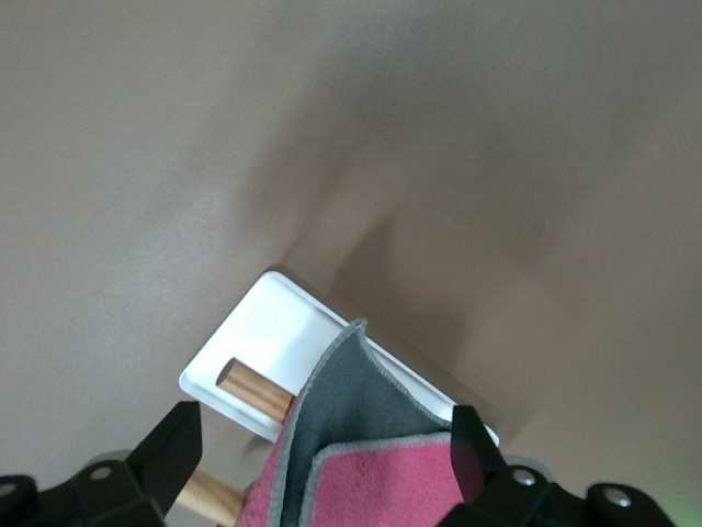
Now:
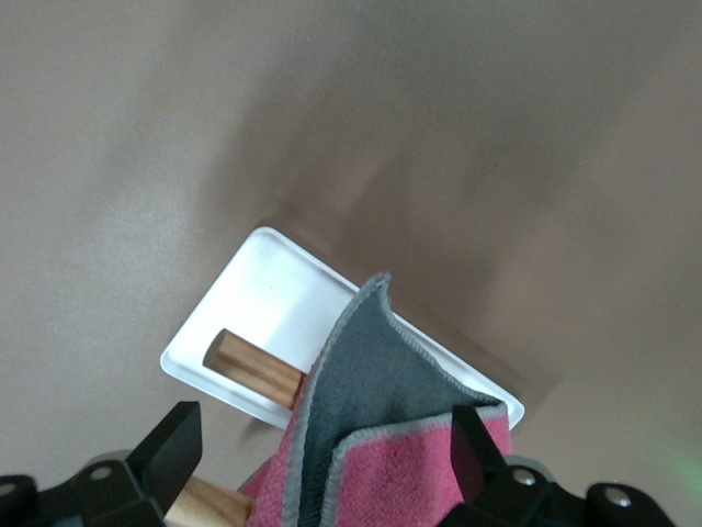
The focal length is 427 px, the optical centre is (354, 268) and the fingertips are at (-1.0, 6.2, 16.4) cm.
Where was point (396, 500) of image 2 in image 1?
[362, 502]
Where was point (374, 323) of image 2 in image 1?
[354, 358]
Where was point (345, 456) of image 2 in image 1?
[322, 463]
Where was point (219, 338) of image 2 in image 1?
[229, 365]
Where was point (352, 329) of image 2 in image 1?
[335, 362]
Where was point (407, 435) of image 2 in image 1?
[374, 451]
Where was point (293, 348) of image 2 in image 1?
[290, 374]
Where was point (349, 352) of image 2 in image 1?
[332, 381]
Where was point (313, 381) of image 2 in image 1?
[299, 402]
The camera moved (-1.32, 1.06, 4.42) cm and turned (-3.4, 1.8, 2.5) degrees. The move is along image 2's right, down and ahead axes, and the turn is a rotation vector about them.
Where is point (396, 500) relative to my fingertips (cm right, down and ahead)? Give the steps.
Match in image 1: (362, 502)
Lens distortion: small
Without the rotation = (362, 502) rotated by (3.4, -1.8, -2.5) degrees = (358, 470)
Shift in x = 358 − 396 = -38 px
Pixels from centre = 358 − 354 = 4 px
Depth = (focal length × move right − pixels from centre × move ahead) / shift = (427 × (-1.32) − 4 × 4.42) / (-38) = (-563.64 − 17.68) / (-38) = -581.32 / (-38) = 15.3 cm
Right of the camera = (x − centre x) × depth / focal length = (396 − 354) × 15.3 / 427 = 1.5 cm
Down from the camera = (y − centre y) × depth / focal length = (500 − 268) × 15.3 / 427 = 8.3 cm
Offset = (right, down, depth) − fingertips = (1.5, 8.3, 15.3) − (-1.0, 6.2, 16.4) = (2.5, 2.1, -1.1) cm
Between the fingers? no
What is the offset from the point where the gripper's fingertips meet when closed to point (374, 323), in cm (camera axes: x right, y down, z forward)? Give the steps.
Match in image 1: (354, 358)
Lens distortion: small
Without the rotation = (354, 358) rotated by (3.4, -1.8, -2.5) degrees = (344, 332)
Shift in x = 344 − 374 = -30 px
Pixels from centre = 344 − 354 = -10 px
Depth = (focal length × move right − pixels from centre × move ahead) / shift = (427 × (-1.32) − (-10) × 4.42) / (-30) = (-563.64 − (-44.2)) / (-30) = -519.44 / (-30) = 17.3 cm
Right of the camera = (x − centre x) × depth / focal length = (374 − 354) × 17.3 / 427 = 0.8 cm
Down from the camera = (y − centre y) × depth / focal length = (323 − 268) × 17.3 / 427 = 2.2 cm
Offset = (right, down, depth) − fingertips = (0.8, 2.2, 17.3) − (-1.0, 6.2, 16.4) = (1.8, -4.0, 0.9) cm
Between the fingers? no
